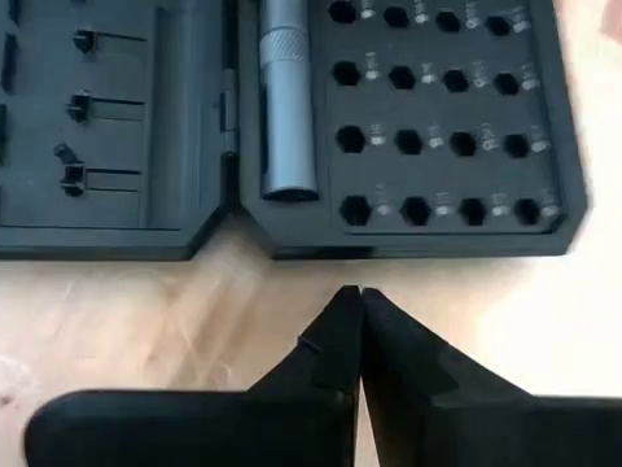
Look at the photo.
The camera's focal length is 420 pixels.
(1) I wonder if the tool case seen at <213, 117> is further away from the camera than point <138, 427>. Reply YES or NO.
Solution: YES.
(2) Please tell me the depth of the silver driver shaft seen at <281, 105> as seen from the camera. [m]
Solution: Around 0.097 m.
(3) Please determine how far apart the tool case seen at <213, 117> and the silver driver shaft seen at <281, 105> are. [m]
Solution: Around 0.017 m.
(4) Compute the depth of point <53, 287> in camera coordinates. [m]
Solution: Around 0.097 m.
